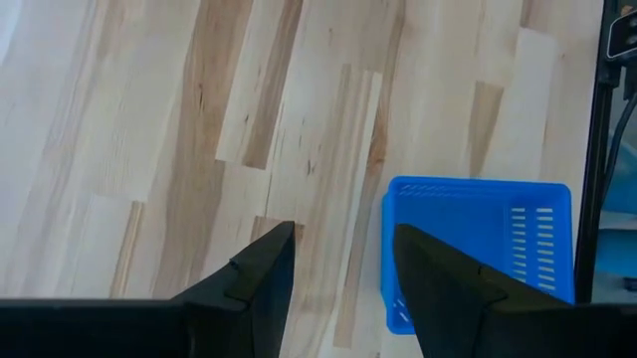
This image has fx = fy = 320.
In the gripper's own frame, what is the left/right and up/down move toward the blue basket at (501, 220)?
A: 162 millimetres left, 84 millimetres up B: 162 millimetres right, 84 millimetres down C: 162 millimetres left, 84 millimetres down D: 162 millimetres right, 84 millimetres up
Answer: B: 162 millimetres right, 84 millimetres down
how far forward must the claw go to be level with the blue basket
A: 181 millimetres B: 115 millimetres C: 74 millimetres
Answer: A: 181 millimetres
